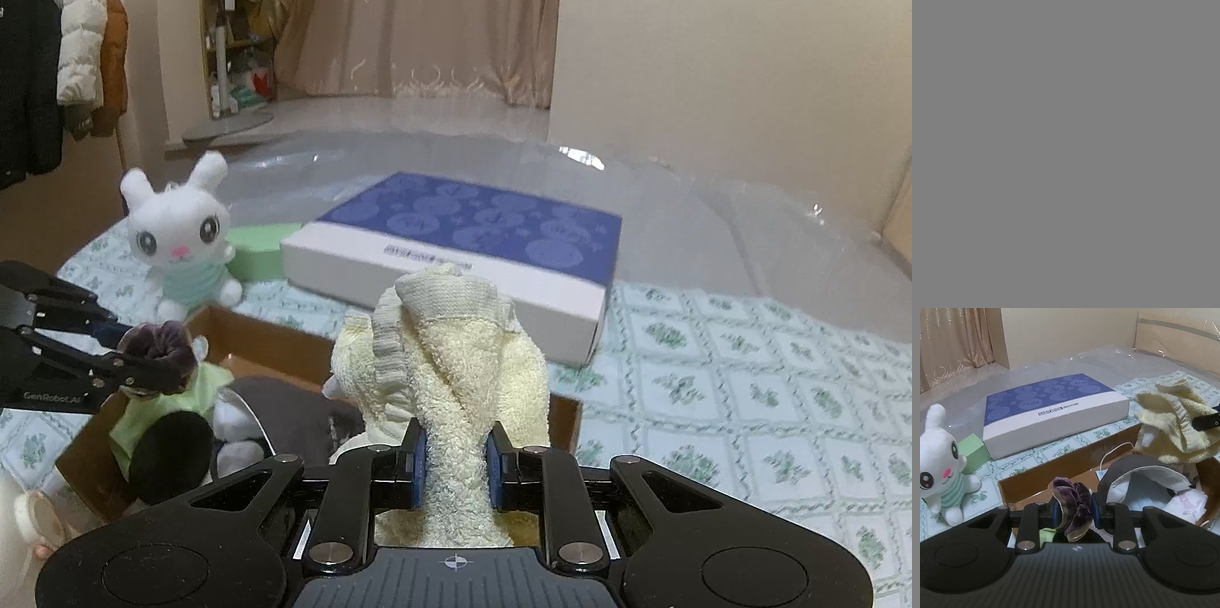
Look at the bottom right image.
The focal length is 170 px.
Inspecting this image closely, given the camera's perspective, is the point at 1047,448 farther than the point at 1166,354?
No

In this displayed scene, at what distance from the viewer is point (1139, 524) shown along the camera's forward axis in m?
0.09

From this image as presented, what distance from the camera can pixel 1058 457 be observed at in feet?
0.85

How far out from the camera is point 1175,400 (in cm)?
17.9

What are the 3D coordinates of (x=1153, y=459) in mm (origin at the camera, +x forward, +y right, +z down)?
(192, 101, 3)

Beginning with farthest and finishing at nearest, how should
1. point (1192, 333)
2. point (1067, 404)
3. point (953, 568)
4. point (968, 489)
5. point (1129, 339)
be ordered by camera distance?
point (1129, 339) > point (1192, 333) > point (1067, 404) > point (968, 489) > point (953, 568)

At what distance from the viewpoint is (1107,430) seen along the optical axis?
0.40 m

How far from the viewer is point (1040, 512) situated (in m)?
0.10

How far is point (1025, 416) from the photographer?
1.209ft

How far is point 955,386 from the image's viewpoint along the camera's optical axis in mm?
968

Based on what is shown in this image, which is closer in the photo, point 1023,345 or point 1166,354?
point 1023,345

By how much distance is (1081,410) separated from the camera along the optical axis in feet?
1.21

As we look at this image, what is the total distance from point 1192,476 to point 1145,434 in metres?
0.12

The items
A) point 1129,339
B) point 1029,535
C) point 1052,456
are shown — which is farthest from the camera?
point 1129,339

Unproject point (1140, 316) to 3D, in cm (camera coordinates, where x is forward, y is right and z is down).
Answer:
(112.8, 66.0, -135.5)

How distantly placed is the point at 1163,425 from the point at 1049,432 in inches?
9.53

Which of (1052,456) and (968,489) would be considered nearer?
(968,489)

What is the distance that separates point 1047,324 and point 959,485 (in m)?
1.14

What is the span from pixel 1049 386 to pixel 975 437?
27.5 centimetres

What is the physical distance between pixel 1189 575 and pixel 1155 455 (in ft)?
0.68

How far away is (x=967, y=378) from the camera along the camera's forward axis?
3.462ft

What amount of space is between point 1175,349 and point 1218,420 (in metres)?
1.42

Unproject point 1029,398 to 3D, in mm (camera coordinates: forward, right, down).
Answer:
(440, -112, -162)
